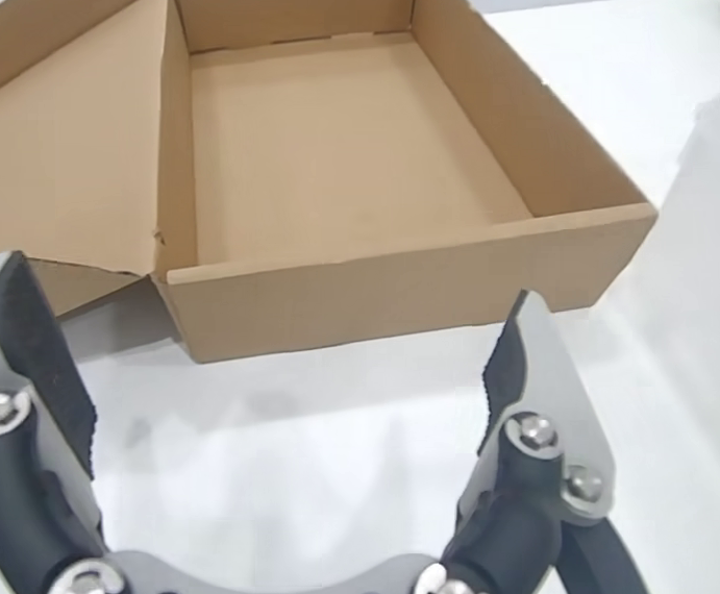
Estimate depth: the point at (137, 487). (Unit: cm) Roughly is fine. 21 centimeters or so.
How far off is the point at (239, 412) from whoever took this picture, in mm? I'd say 240 millimeters.
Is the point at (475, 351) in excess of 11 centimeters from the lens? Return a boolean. True
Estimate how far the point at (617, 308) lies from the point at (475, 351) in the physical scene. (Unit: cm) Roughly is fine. That's roughly 8 centimeters.
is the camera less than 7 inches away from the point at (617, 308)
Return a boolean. False
